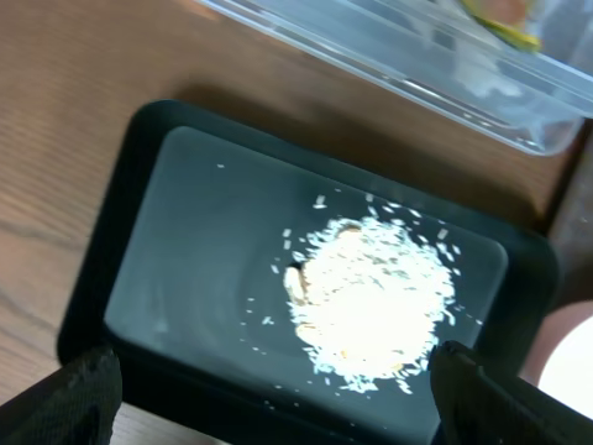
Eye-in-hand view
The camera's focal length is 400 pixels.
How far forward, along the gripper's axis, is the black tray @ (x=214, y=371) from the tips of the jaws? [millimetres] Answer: 140 mm
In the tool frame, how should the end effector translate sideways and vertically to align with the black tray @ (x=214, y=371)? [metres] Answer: Left: 0.040 m / down: 0.149 m
